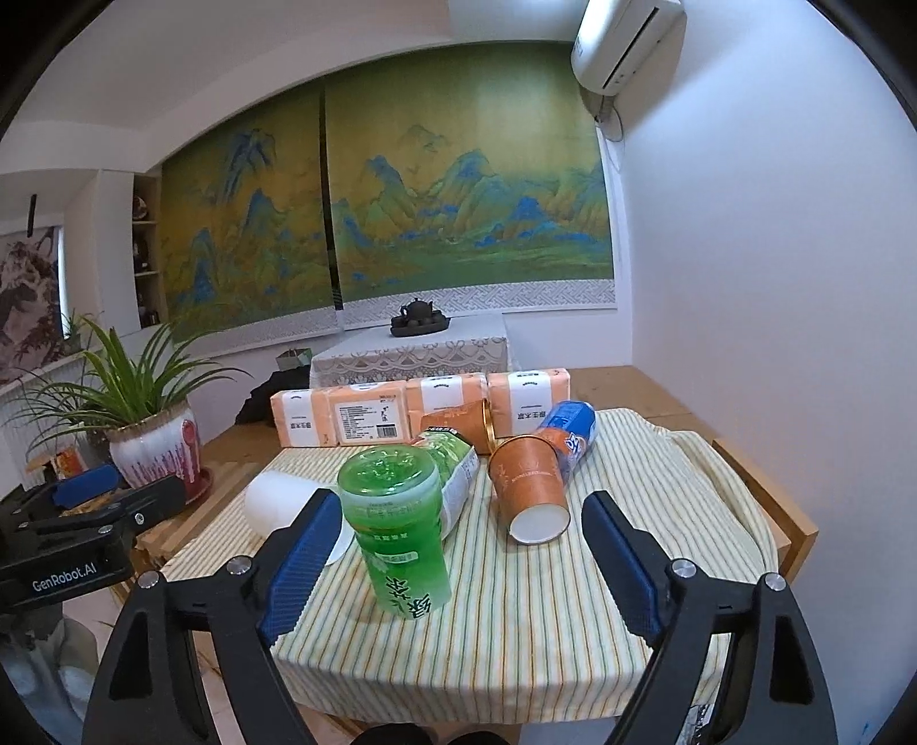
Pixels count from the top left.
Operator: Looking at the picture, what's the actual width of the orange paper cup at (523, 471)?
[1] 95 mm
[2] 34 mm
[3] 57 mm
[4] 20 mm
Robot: 3
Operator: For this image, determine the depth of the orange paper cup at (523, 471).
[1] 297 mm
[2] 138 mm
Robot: 1
